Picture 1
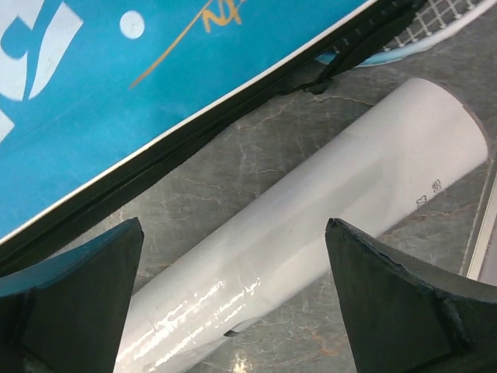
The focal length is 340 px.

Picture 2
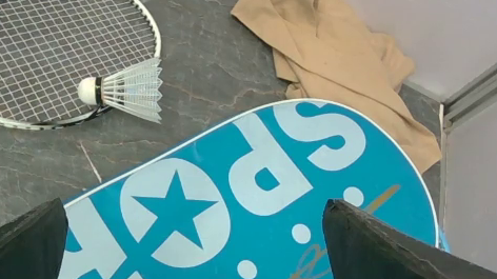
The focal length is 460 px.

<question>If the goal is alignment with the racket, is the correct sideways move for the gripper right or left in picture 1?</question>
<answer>right</answer>
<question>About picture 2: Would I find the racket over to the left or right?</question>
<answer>left</answer>
